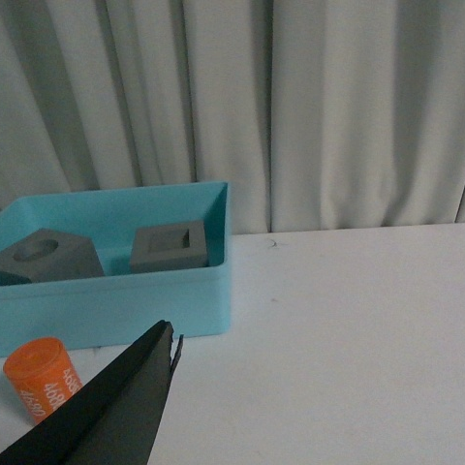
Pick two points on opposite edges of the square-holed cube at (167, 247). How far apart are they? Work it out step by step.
Physical size ≈ 8.8 cm
Opposite edges: (132, 251), (205, 243)
Size in the image = √((205 - 132)² + (251 - 243)²) = 73 px
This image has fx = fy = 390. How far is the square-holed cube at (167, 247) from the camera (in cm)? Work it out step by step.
Distance from the camera = focal length · physical size / size in the image = 390 · 8.8 / 73 = 47.0 cm
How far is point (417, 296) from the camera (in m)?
0.511
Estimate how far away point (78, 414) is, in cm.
6.7
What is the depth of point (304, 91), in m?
0.517
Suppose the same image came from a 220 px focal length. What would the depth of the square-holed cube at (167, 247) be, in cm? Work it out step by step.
Distance from the camera = focal length · physical size / size in the image = 220 · 8.8 / 73 = 26.5 cm
